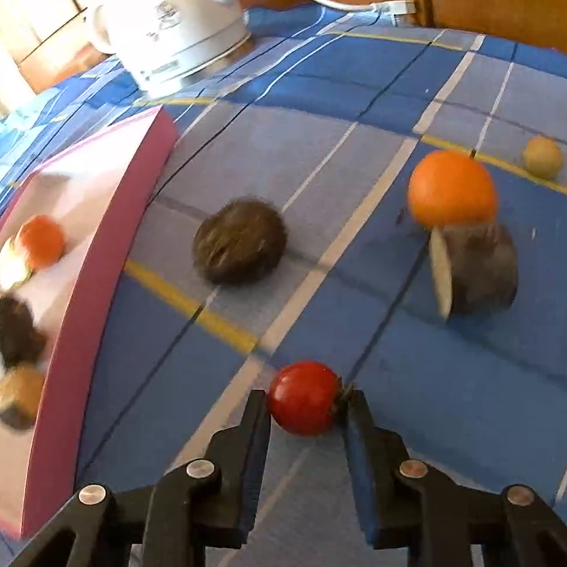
If this photo were mirrored left-to-right, would the white kettle appear on the right or left of the red tomato @ 305,397?
A: right B: left

A

If this photo were printed and then turned round through a full circle, which side would the white kettle be on, left or right?
A: right B: left

B

Would `dist(the dark wrinkled fruit @ 239,240) > dist(the white kettle)` evaluate to true, with dist measured from the camera?
A: no B: yes

A

If this image loads line by line from the bottom up, which of the red tomato @ 305,397 or the white kettle appears on screen first?
A: the red tomato B: the white kettle

A

